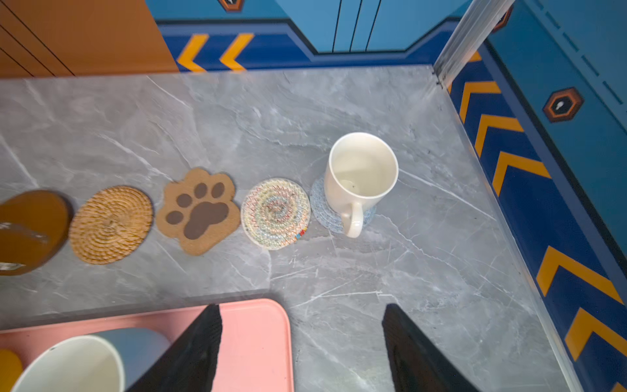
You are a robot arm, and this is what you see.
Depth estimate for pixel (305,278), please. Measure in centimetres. Close to 30.8 centimetres.
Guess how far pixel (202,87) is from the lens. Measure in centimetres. 42.6 centimetres, roughly.
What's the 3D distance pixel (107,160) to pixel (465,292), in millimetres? Somewhere around 581 millimetres.
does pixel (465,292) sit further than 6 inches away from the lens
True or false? true
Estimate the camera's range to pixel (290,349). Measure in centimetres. 26.4 centimetres or so.
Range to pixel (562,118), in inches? It's about 12.7 inches away.
